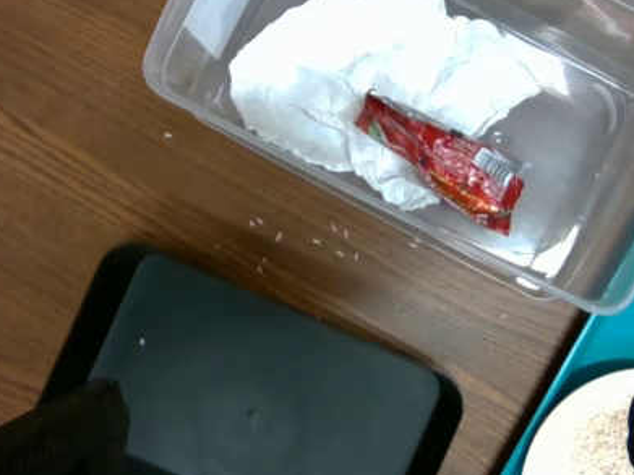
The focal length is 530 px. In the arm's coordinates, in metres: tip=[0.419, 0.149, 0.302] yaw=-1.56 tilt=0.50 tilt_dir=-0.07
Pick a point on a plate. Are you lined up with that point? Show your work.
Plate: pixel (547, 461)
Where the gripper would land: (362, 283)
Gap right in the picture ≈ 0.139 m
Gap up in the picture ≈ -0.132 m
Picture right, in the arm's axes = (cos(yaw), sin(yaw)) = (cos(-1.56), sin(-1.56)) = (0.011, -1.000)
Picture up, in the arm's axes = (-sin(yaw), cos(yaw)) = (1.000, 0.011)
Move = gap right · picture right + gap up · picture up = 0.139 · (0.011, -1.000) + (-0.132) · (1.000, 0.011) = (-0.130, -0.140) m
Goal = tip + move = (0.419, 0.149) + (-0.130, -0.140) = (0.289, 0.009) m
Length of the move = √((-0.130)² + (-0.140)²) = 0.191 m
Lined up (within 0.02 m)? 0.191 ≥ 0.02, so no
